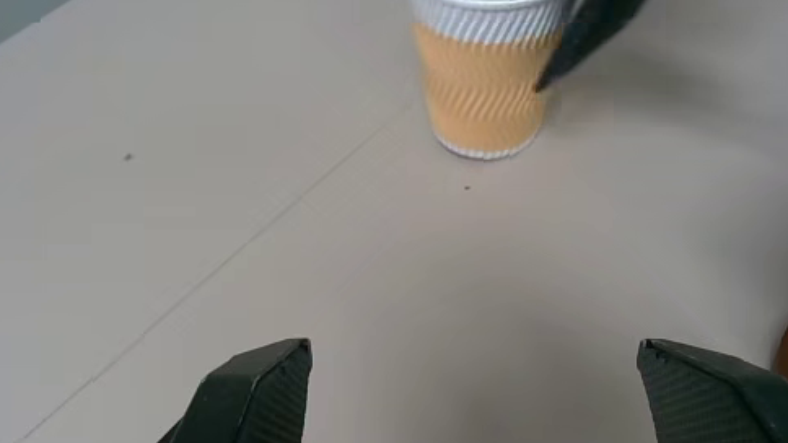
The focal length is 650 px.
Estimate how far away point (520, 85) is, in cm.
27.9
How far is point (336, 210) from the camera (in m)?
0.34
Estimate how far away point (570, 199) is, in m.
0.30
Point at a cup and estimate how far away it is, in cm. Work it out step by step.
Pixel: (487, 44)
Opposite edges: (415, 39), (559, 39)
Size in pixels = 559 - 415 = 144 px
Actual size: about 6.0 cm
Distance = focal length * actual size / size in pixels = 650 * 6.0 / 144 = 27.1 cm
